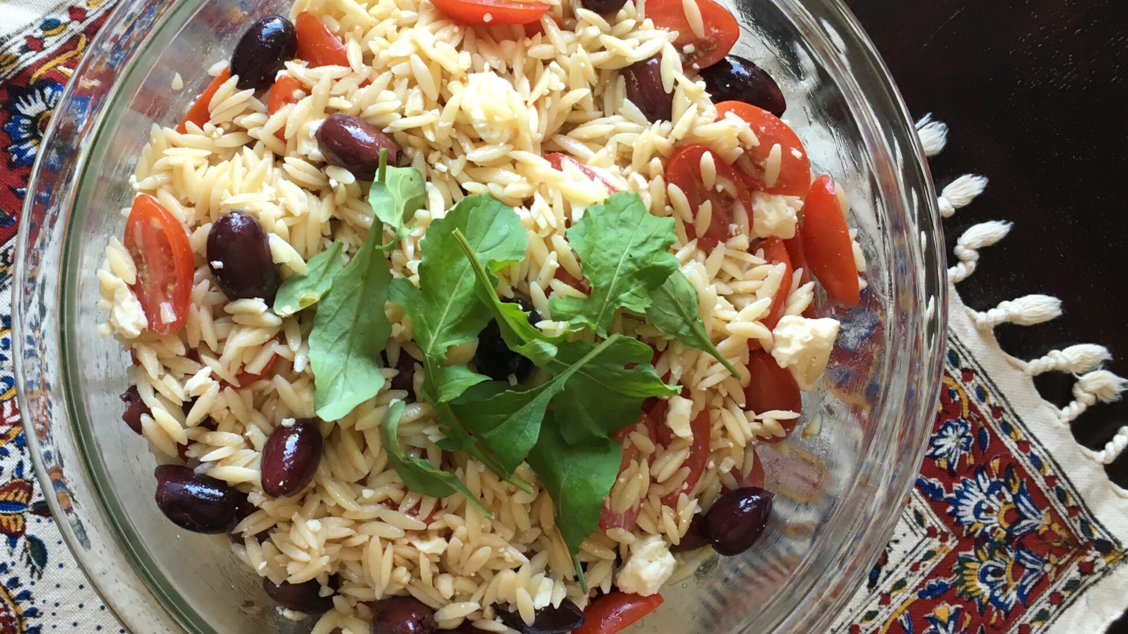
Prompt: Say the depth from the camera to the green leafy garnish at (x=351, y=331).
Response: 35.6 centimeters

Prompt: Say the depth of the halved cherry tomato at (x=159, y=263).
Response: 36.9 centimeters

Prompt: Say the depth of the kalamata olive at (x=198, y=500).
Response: 36.0 centimeters

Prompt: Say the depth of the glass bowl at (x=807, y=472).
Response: 41.5 centimeters

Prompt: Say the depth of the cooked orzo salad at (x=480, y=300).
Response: 34.7 centimeters

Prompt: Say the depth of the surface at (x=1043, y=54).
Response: 47.1 centimeters

